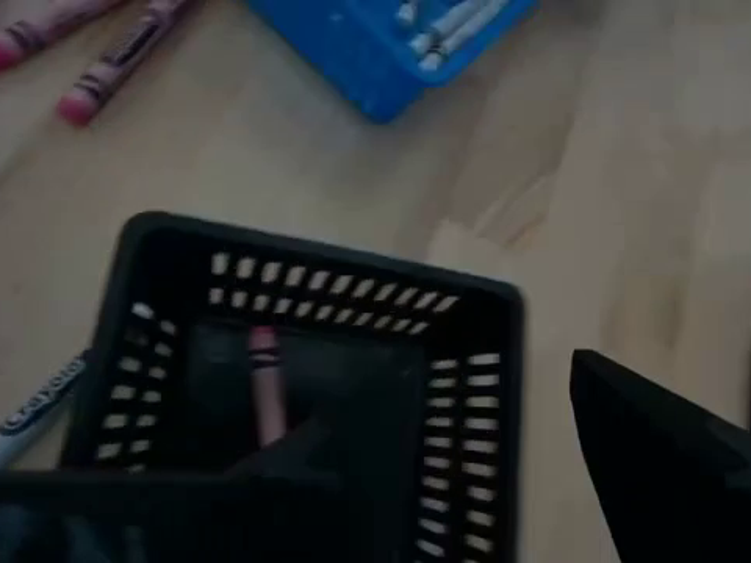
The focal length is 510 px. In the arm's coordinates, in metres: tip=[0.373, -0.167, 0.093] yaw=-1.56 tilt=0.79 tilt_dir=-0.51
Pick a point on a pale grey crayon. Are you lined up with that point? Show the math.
Pale grey crayon: pixel (19, 421)
Where the gripper would land, going straight down: (372, 407)
Gap right in the picture ~ -0.102 m
Gap up in the picture ~ -0.008 m
Picture right, in the arm's axes = (cos(yaw), sin(yaw)) = (cos(-1.56), sin(-1.56)) = (0.011, -1.000)
Picture up, in the arm's axes = (-sin(yaw), cos(yaw)) = (1.000, 0.011)
Move = gap right * picture right + gap up * picture up = -0.102 * (0.011, -1.000) + (-0.008) * (1.000, 0.011) = (-0.009, 0.102) m
Goal = tip + move = (0.373, -0.167) + (-0.009, 0.102) = (0.364, -0.065) m
Distance to move = sqrt((-0.009)**2 + 0.102**2) = 0.102 m
Lined up (within 0.02 m)? 0.102 >= 0.02, so no
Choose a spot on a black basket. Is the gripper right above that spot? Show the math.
Black basket: pixel (316, 376)
Where the gripper would land, going straight down: (372, 407)
Gap right in the picture ~ -0.021 m
Gap up in the picture ~ 0.010 m
Picture right, in the arm's axes = (cos(yaw), sin(yaw)) = (cos(-1.56), sin(-1.56)) = (0.011, -1.000)
Picture up, in the arm's axes = (-sin(yaw), cos(yaw)) = (1.000, 0.011)
Move = gap right * picture right + gap up * picture up = -0.021 * (0.011, -1.000) + 0.010 * (1.000, 0.011) = (0.010, 0.021) m
Goal = tip + move = (0.373, -0.167) + (0.010, 0.021) = (0.383, -0.146) m
Distance to move = sqrt(0.010**2 + 0.021**2) = 0.023 m
Lined up (within 0.02 m)? 0.023 >= 0.02, so no
